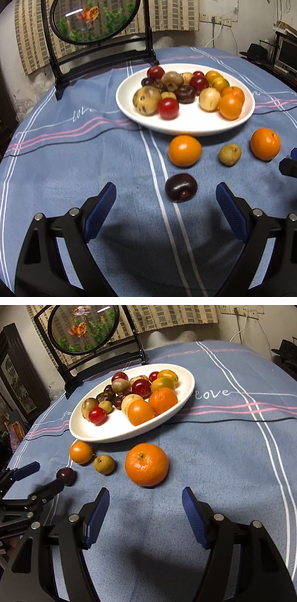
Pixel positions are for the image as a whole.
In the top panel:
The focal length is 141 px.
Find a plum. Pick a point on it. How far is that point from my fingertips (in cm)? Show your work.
Where the fingertips would meet: pixel (165, 181), depth ≈ 13.1 cm
Plum: pixel (181, 187), depth ≈ 12.5 cm
Forward = object depth - fingertip depth = 12.5 - 13.1 = -0.6 cm
Right of the fingertips ≈ 1.5 cm
Down from the fingertips ≈ 0.4 cm
Distance = √(forward² + right² + down²) = √((-0.6)² + 1.5² + 0.4²) = 1.7 cm
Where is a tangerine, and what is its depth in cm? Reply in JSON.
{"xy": [265, 144], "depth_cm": 14.3}
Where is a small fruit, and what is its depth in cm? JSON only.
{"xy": [230, 154], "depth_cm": 14.7}
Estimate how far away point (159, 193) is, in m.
0.143
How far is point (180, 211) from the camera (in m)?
0.127
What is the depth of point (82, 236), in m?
0.054
